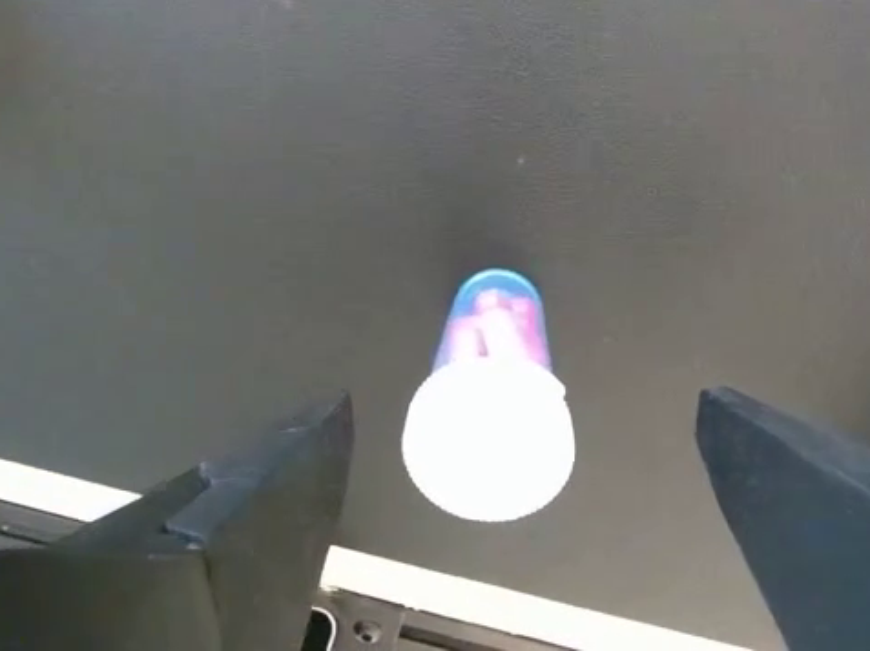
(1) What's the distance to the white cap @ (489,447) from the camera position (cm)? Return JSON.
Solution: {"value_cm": 8.4}
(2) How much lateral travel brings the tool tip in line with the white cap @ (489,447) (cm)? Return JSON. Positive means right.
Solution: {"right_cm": -1.0}
